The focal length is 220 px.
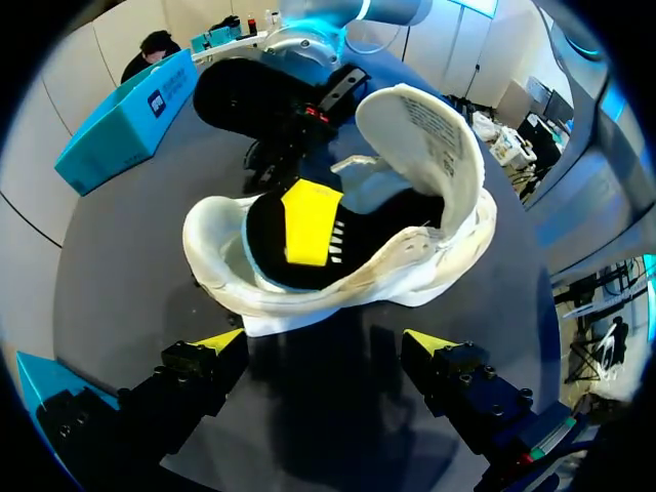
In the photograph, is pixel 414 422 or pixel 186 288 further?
pixel 186 288

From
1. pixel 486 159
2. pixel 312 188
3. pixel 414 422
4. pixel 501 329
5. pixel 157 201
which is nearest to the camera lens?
pixel 312 188

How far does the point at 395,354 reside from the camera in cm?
17.7

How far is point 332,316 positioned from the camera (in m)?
0.191

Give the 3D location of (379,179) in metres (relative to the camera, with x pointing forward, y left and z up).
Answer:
(0.152, -0.040, 0.053)

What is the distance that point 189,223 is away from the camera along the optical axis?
0.298 ft

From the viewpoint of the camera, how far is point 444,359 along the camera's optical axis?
0.064m

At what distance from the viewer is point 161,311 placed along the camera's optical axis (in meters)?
0.184

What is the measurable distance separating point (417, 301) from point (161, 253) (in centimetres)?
29.0

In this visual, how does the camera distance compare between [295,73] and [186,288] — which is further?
[186,288]

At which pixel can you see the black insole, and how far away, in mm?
(265, 247), 101 mm

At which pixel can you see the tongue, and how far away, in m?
(431, 133), 0.076 m

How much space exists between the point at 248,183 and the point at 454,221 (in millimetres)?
233

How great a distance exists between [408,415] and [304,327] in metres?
0.135

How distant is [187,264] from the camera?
0.676 feet

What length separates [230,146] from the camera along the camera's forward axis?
0.280 meters

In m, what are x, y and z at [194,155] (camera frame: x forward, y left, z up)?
(0.276, 0.211, 0.154)

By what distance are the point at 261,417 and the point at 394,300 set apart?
0.165 metres

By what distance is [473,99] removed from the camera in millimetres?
1567
